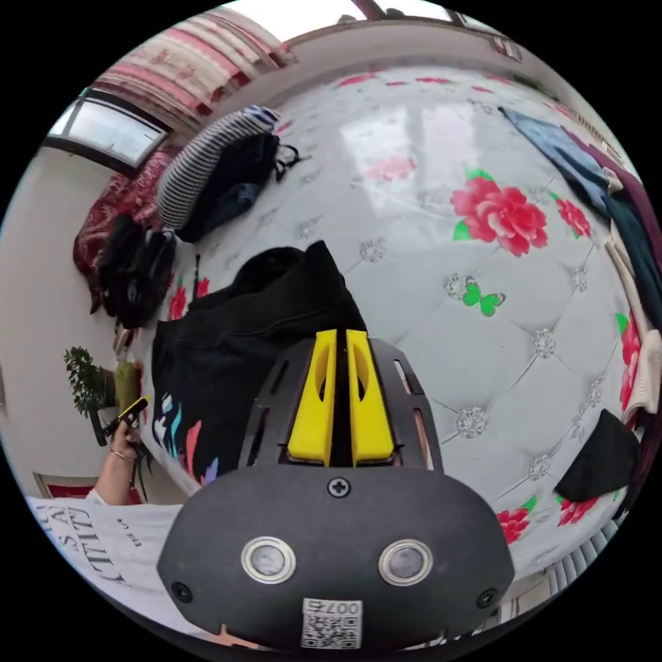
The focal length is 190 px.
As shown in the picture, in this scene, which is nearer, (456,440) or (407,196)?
(456,440)

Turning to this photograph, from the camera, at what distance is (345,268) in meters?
0.275

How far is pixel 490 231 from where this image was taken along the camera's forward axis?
0.192 meters

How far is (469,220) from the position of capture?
0.207m

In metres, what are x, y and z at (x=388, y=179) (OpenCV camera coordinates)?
(0.103, -0.282, 0.270)

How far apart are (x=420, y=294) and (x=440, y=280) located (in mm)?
34

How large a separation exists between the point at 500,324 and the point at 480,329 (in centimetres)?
2.8

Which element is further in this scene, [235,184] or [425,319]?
[235,184]

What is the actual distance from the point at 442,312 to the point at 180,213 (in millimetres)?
717

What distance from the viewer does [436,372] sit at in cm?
20.4

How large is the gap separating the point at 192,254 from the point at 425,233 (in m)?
0.715

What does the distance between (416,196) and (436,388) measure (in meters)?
0.288

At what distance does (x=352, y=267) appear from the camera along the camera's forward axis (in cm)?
27.1

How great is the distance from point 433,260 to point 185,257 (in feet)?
2.654

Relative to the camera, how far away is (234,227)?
0.443 meters

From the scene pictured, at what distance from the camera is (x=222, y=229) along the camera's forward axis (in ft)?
1.557

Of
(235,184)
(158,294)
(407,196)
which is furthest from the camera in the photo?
(158,294)

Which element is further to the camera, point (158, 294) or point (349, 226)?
point (158, 294)

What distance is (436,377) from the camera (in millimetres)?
204

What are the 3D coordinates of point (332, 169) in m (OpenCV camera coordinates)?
(0.002, -0.367, 0.330)

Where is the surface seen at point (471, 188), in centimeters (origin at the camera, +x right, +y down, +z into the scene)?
(22.8, -24.1, 20.7)

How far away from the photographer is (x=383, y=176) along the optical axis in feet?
0.903

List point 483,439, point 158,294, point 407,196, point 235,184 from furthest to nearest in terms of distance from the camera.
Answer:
1. point 158,294
2. point 235,184
3. point 407,196
4. point 483,439
